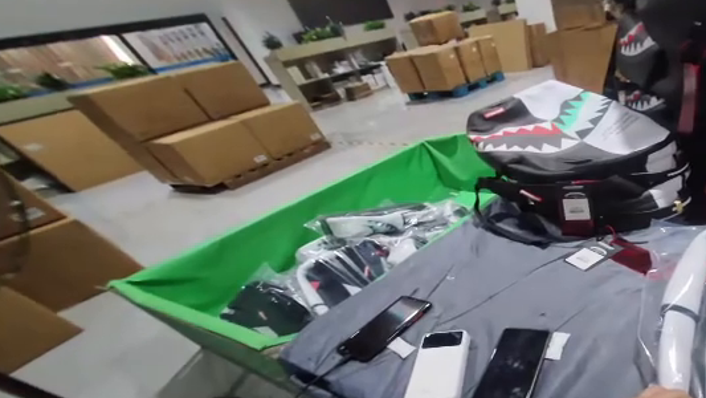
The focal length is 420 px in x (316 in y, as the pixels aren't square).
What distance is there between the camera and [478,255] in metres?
0.818

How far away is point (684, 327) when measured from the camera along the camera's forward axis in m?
0.379

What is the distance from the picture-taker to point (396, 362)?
622 mm

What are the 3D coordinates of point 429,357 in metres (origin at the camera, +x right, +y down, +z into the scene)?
(0.096, 0.304, 0.586)

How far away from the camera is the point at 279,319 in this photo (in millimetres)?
1666

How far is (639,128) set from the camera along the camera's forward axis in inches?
29.88

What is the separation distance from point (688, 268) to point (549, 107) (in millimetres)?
664

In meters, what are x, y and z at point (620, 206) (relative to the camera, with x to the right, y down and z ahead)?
(0.460, 0.004, 0.653)

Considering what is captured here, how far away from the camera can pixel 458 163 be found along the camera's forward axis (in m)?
2.653

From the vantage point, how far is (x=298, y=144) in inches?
208.36

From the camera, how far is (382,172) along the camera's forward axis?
2.563 metres

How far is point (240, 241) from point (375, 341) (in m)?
1.517

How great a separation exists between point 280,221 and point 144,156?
4.153 metres

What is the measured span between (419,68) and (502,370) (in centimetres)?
649.8

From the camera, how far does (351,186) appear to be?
244.4 cm

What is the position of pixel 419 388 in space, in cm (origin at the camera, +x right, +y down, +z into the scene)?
(7.4, 33.7, 53.7)
